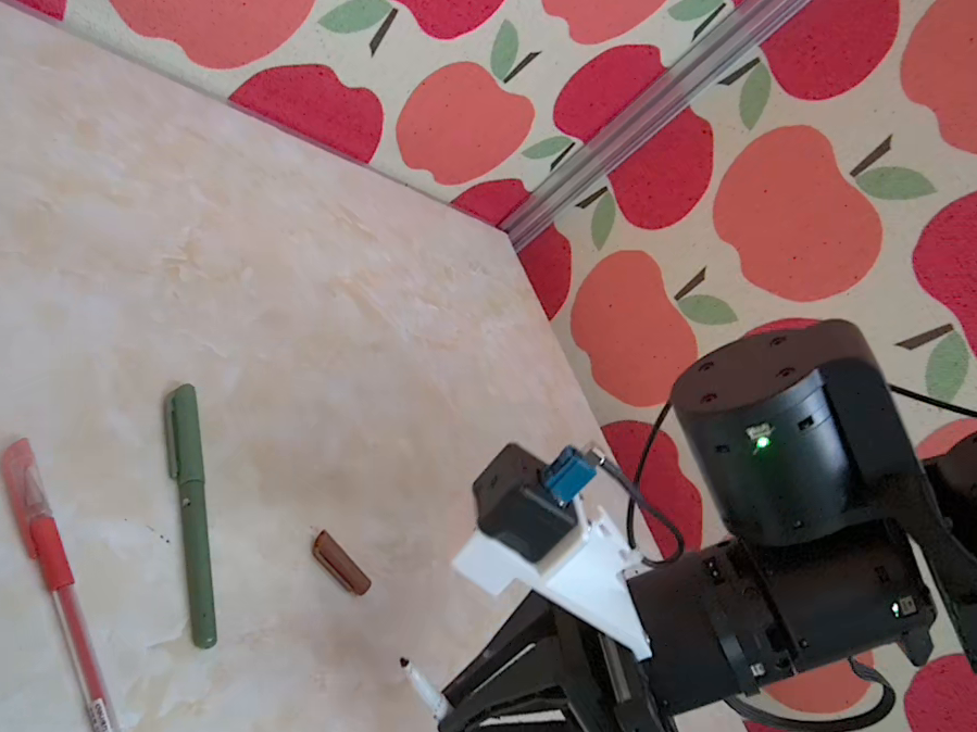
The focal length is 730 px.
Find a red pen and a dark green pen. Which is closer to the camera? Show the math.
Red pen: at (23, 481), depth ≈ 32.3 cm
Dark green pen: at (183, 414), depth ≈ 39.8 cm
Compare the depths: 32.3 < 39.8
Closer: red pen
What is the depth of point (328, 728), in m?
0.38
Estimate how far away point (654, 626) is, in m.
0.28
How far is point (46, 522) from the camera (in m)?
0.32
